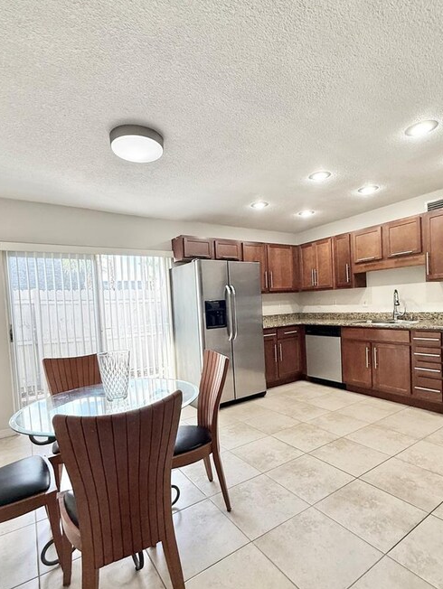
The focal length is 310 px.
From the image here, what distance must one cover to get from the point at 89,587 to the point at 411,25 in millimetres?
2631

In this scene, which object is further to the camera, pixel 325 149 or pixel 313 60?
pixel 325 149

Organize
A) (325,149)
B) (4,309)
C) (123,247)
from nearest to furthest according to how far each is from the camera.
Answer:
1. (325,149)
2. (4,309)
3. (123,247)

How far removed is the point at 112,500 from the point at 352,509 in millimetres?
1475

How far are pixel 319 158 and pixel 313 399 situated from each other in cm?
281

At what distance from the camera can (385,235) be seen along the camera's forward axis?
12.7 ft

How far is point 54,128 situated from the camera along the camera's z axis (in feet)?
7.05

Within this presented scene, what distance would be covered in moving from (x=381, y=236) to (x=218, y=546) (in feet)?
12.4

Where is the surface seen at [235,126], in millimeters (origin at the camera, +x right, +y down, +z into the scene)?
(105, -1129, 2192)

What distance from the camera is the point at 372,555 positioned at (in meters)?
1.42

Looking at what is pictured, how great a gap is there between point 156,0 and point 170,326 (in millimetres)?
3415

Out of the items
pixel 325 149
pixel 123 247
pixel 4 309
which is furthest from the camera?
pixel 123 247

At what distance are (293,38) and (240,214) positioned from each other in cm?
282

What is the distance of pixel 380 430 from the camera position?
2815 mm

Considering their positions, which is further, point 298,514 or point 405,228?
point 405,228

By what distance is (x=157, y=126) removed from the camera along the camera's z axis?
2167 mm

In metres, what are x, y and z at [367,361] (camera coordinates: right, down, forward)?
(1.89, 0.88, 3.83)

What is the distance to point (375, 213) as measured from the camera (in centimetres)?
429

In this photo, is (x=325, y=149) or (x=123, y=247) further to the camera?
(x=123, y=247)

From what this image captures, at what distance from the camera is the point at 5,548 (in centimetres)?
169

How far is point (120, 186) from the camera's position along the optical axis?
123 inches

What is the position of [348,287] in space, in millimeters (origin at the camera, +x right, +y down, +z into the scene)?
(1859, -79, 4419)

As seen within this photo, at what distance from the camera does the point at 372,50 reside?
1562 millimetres
